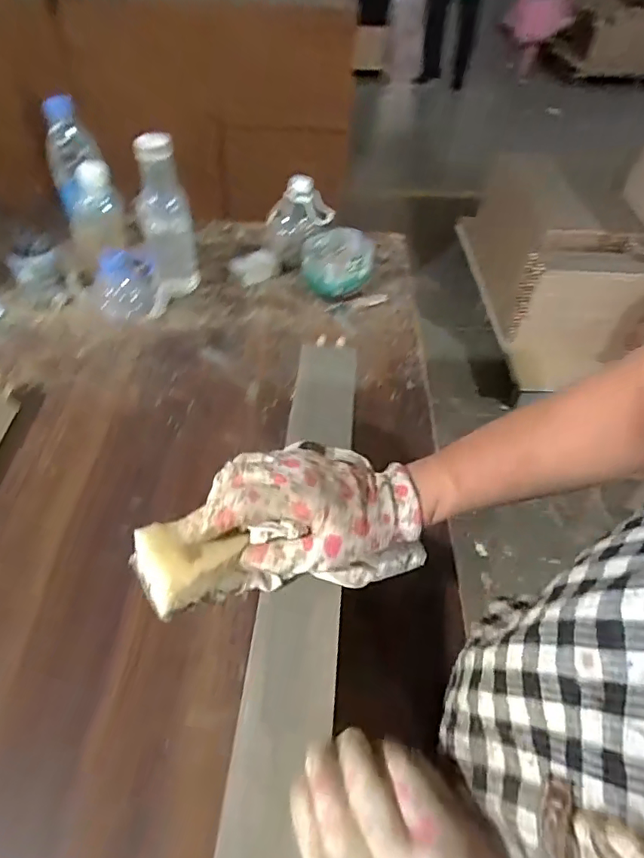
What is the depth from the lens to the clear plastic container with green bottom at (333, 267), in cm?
81.1
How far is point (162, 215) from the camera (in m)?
0.717
